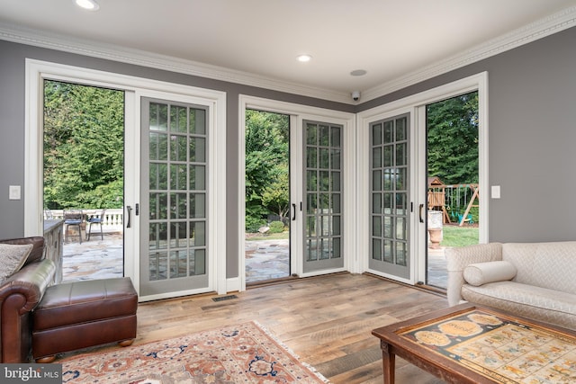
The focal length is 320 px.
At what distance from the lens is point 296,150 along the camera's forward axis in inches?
171

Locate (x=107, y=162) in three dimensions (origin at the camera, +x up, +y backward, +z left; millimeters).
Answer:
(845, -9031, 5131)

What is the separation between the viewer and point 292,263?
4344mm

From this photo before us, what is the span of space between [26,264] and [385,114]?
4.13 m

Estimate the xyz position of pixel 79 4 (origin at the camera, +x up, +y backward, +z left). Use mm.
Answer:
(1437, -2438, 1599)

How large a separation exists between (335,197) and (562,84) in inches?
109

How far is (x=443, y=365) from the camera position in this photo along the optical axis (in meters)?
1.32

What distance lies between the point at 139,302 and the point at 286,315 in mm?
1571

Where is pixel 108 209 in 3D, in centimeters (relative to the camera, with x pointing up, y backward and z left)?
(-47, -826, 467)

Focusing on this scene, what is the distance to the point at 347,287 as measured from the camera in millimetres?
3910

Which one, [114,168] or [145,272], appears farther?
[114,168]

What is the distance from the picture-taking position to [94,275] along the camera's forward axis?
4.87 meters

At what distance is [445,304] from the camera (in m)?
3.26

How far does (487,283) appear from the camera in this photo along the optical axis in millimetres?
2471

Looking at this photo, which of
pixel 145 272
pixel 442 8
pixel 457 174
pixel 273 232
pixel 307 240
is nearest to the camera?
pixel 442 8

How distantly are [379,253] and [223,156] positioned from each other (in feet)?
8.27

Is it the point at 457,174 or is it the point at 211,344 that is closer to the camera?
the point at 211,344

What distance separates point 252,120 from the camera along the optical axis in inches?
351

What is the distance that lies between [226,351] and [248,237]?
6.56 metres

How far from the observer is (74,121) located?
8602 millimetres

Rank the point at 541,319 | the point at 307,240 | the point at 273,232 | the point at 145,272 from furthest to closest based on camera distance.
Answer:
the point at 273,232 → the point at 307,240 → the point at 145,272 → the point at 541,319

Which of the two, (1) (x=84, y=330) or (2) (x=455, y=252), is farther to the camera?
(2) (x=455, y=252)

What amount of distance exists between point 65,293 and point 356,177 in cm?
367
